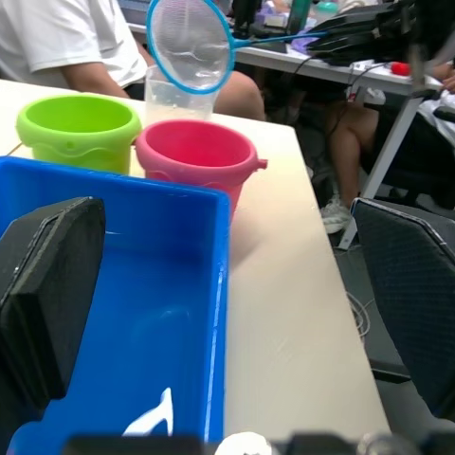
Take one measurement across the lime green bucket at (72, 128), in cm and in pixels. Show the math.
Real span ≈ 10.3 cm
Opposite edges: (17, 118), (134, 139)
Apparent span = √((134 - 17)² + (139 - 118)²) = 119 px
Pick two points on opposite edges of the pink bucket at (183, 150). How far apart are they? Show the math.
Real span ≈ 10.5 cm
Opposite edges: (142, 132), (246, 179)
Apparent span = √((246 - 142)² + (179 - 132)²) = 114 px
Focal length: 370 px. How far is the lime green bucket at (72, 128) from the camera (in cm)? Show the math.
Depth = focal length × real span / apparent span = 370 × 10.3 / 119 = 32.0 cm
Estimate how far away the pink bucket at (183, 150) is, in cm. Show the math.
Depth = focal length × real span / apparent span = 370 × 10.5 / 114 = 34.1 cm
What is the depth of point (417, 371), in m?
0.072
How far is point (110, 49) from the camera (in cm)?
91.8
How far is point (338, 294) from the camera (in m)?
0.337
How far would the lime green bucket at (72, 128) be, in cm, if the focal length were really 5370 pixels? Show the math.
Depth = focal length × real span / apparent span = 5370 × 10.3 / 119 = 464.8 cm
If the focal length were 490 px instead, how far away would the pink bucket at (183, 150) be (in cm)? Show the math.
Depth = focal length × real span / apparent span = 490 × 10.5 / 114 = 45.1 cm
